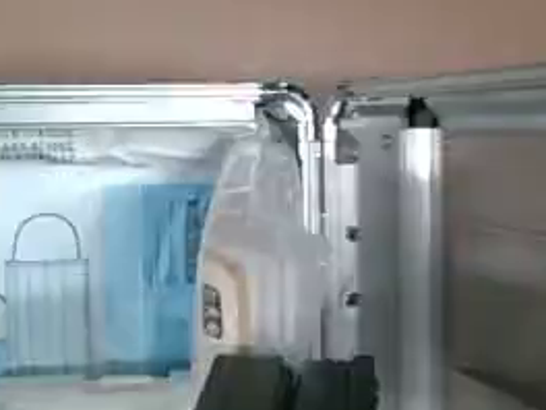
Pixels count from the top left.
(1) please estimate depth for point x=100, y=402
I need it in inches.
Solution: 10.0 in
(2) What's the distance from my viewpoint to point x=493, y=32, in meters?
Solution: 0.395 m
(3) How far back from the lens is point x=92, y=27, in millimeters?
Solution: 354 mm
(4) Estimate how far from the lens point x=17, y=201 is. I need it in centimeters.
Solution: 25.7 cm
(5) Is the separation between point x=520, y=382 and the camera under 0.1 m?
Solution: No
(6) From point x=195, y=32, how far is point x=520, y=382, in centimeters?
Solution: 22.3 cm
